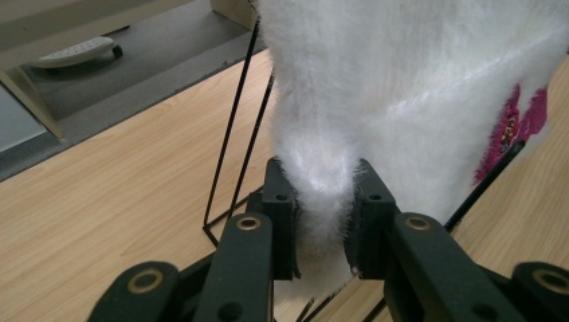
Input: What's the depth of the spot at 505,177 in this frame, in millimetres? A rough figure will do.
Output: 304 millimetres
Input: Distance to the spot at 20,87 exceeds distance to the spot at 381,199 by how much, in millimetres? A rough figure will do.
Output: 1001 millimetres
Input: The spot at 367,258 — depth, in millimetres? A rough figure will do.
Output: 79 millimetres
Input: Of the spot at 93,238 and the spot at 189,137, which has the smaller depth?
Output: the spot at 93,238
Input: Tell me if the spot at 479,236 is nearer to the camera than 620 millimetres.
Output: yep
Input: What is the Euclidean distance between the spot at 479,236 and the spot at 367,258, in millimetres? A rough figure will do.
Output: 249 millimetres
